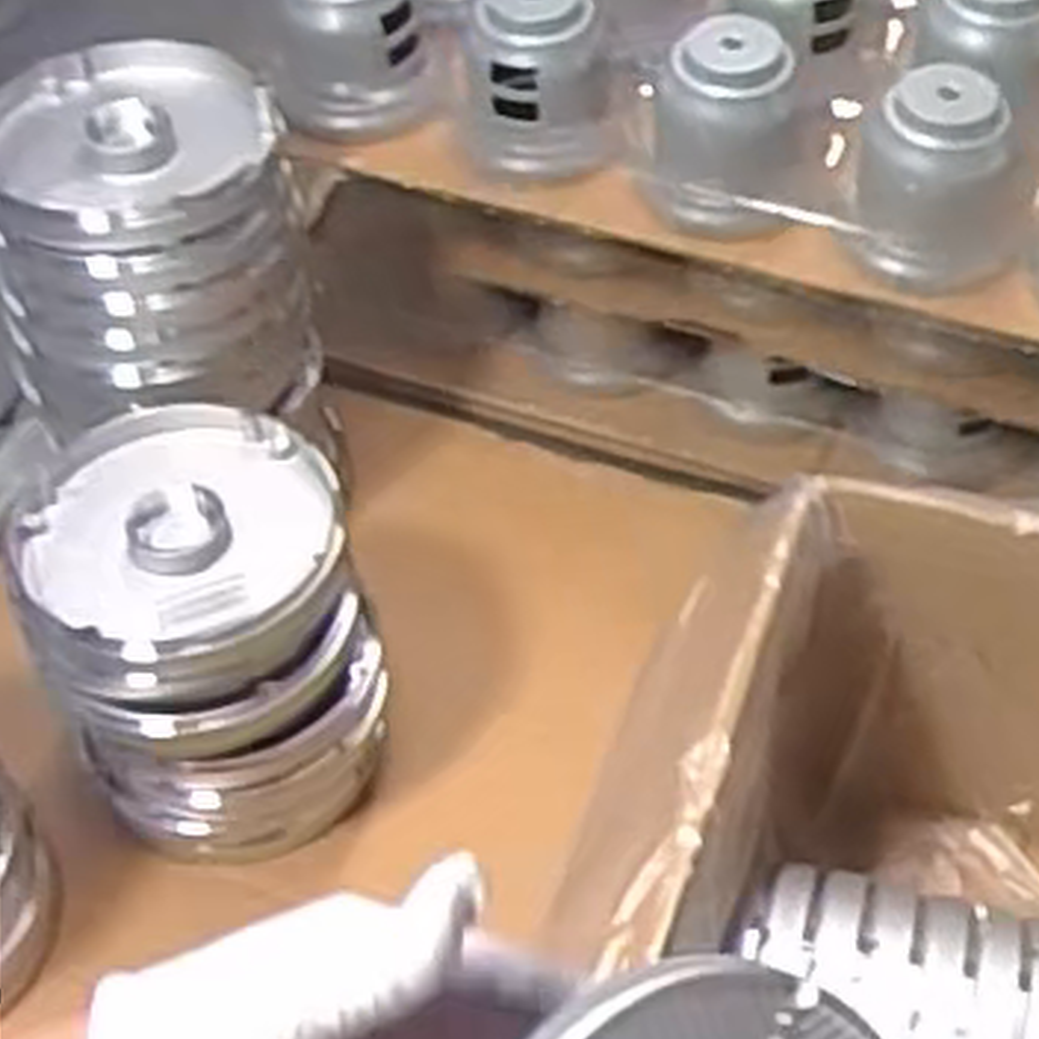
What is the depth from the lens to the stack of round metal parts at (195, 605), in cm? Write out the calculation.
Opposite edges: (195, 403), (195, 858)
Actual span across the line of sight ≈ 20.9 cm
Span in pixels = 858 - 403 = 455 px
Focal length ≈ 1690 px
Distance = focal length · actual span / span in pixels = 1690 · 20.9 / 455 = 77.6 cm
